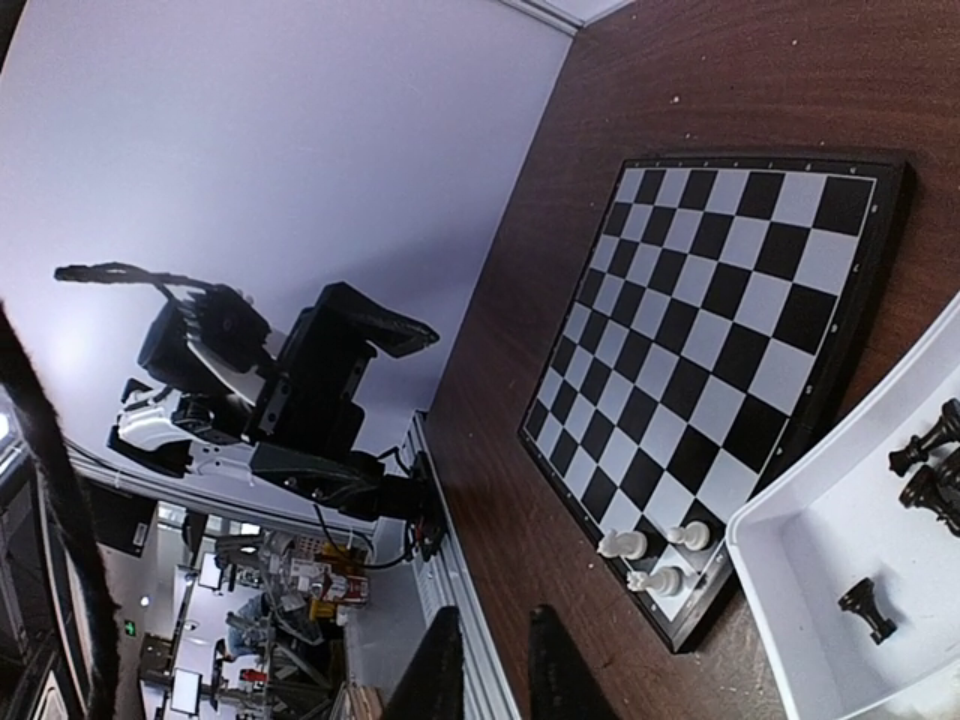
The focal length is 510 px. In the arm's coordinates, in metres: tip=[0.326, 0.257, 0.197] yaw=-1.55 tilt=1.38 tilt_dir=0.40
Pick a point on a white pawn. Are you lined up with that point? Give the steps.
White pawn: at (695, 536)
Going straight down, the gripper lands at: (867, 612)
Gap right in the picture: about -0.077 m
Gap up in the picture: about 0.070 m
Picture right, in the arm's axes = (cos(yaw), sin(yaw)) = (cos(-1.55), sin(-1.55)) = (0.021, -1.000)
Picture up, in the arm's axes = (-sin(yaw), cos(yaw)) = (1.000, 0.021)
Move = gap right * picture right + gap up * picture up = -0.077 * (0.021, -1.000) + 0.070 * (1.000, 0.021) = (0.068, 0.078) m
Target = tip + move = (0.326, 0.257) + (0.068, 0.078) = (0.394, 0.335) m
Distance to move = sqrt(0.068^2 + 0.078^2) = 0.103 m
Lined up (within 0.02 m)? 0.103 >= 0.02, so no
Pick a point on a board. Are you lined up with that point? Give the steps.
Board: at (701, 360)
Going straight down, the gripper lands at: (867, 612)
Gap right in the picture: about -0.042 m
Gap up in the picture: about 0.167 m
Picture right, in the arm's axes = (cos(yaw), sin(yaw)) = (cos(-1.55), sin(-1.55)) = (0.021, -1.000)
Picture up, in the arm's axes = (-sin(yaw), cos(yaw)) = (1.000, 0.021)
Move = gap right * picture right + gap up * picture up = -0.042 * (0.021, -1.000) + 0.167 * (1.000, 0.021) = (0.166, 0.046) m
Target = tip + move = (0.326, 0.257) + (0.166, 0.046) = (0.492, 0.303) m
Distance to move = sqrt(0.166^2 + 0.046^2) = 0.172 m
Lined up (within 0.02 m)? 0.172 >= 0.02, so no
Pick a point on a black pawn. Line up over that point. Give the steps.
Black pawn: at (921, 446)
Going straight down, the gripper lands at: (867, 612)
Gap right in the picture: about 0.048 m
Gap up in the picture: about 0.051 m
Picture right, in the arm's axes = (cos(yaw), sin(yaw)) = (cos(-1.55), sin(-1.55)) = (0.021, -1.000)
Picture up, in the arm's axes = (-sin(yaw), cos(yaw)) = (1.000, 0.021)
Move = gap right * picture right + gap up * picture up = 0.048 * (0.021, -1.000) + 0.051 * (1.000, 0.021) = (0.052, -0.047) m
Target = tip + move = (0.326, 0.257) + (0.052, -0.047) = (0.378, 0.210) m
Distance to move = sqrt(0.052^2 + (-0.047)^2) = 0.070 m
Already lined up (within 0.02 m)? 0.070 >= 0.02, so no
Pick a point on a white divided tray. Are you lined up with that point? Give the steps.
White divided tray: at (831, 525)
Going straight down, the gripper lands at: (867, 612)
Gap right in the picture: about -0.009 m
Gap up in the picture: about 0.046 m
Picture right, in the arm's axes = (cos(yaw), sin(yaw)) = (cos(-1.55), sin(-1.55)) = (0.021, -1.000)
Picture up, in the arm's axes = (-sin(yaw), cos(yaw)) = (1.000, 0.021)
Move = gap right * picture right + gap up * picture up = -0.009 * (0.021, -1.000) + 0.046 * (1.000, 0.021) = (0.046, 0.010) m
Target = tip + move = (0.326, 0.257) + (0.046, 0.010) = (0.372, 0.267) m
Distance to move = sqrt(0.046^2 + 0.010^2) = 0.047 m
Lined up (within 0.02 m)? 0.047 >= 0.02, so no
